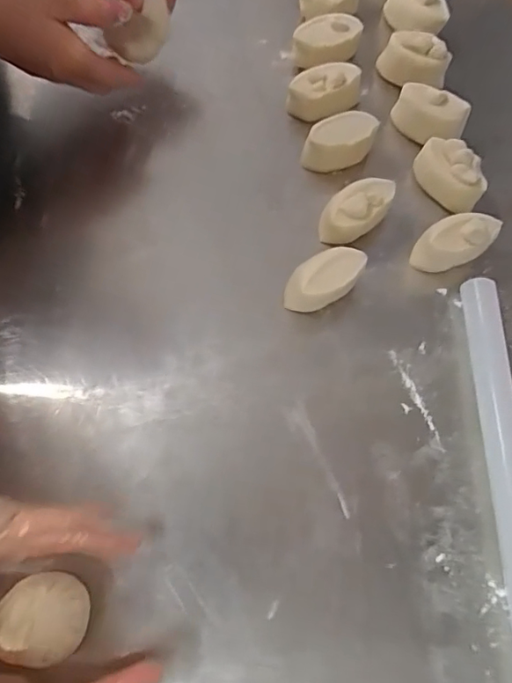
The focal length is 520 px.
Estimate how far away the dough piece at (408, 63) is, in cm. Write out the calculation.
Edge pixels: (376, 59), (451, 59)
True size ≈ 7.0 cm
Apparent size = 451 - 376 = 75 px
Distance from the camera = focal length * true size / apparent size = 520 * 7.0 / 75 = 48.5 cm
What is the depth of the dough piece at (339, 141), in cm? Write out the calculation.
Edge pixels: (301, 155), (378, 129)
True size ≈ 7.2 cm
Apparent size = sqrt((378 - 301)^2 + (155 - 129)^2) = 81 px
Distance from the camera = focal length * true size / apparent size = 520 * 7.2 / 81 = 46.2 cm
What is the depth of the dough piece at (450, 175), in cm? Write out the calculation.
Edge pixels: (421, 148), (481, 197)
True size ≈ 6.7 cm
Apparent size = sqrt((481 - 421)^2 + (197 - 148)^2) = 77 px
Distance from the camera = focal length * true size / apparent size = 520 * 6.7 / 77 = 45.2 cm
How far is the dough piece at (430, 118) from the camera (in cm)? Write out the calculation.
Edge pixels: (396, 101), (462, 134)
True size ≈ 6.8 cm
Apparent size = sqrt((462 - 396)^2 + (134 - 101)^2) = 74 px
Distance from the camera = focal length * true size / apparent size = 520 * 6.8 / 74 = 47.8 cm
